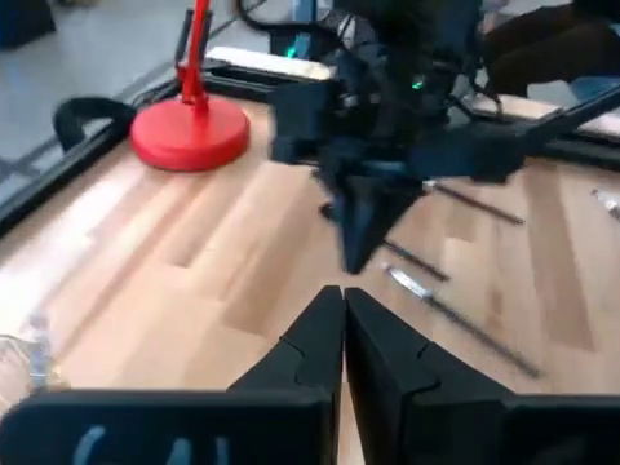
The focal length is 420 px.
In terms of distance to the camera, between the spot at pixel [131, 96] and the spot at pixel [225, 311] the larger belongs to the spot at pixel [131, 96].
How much farther the spot at pixel [185, 76] is than the spot at pixel [464, 318] from the camera: 0.136 m.
Checking the spot at pixel [324, 213] against the spot at pixel [238, 88], the farther from the camera turns out to be the spot at pixel [238, 88].
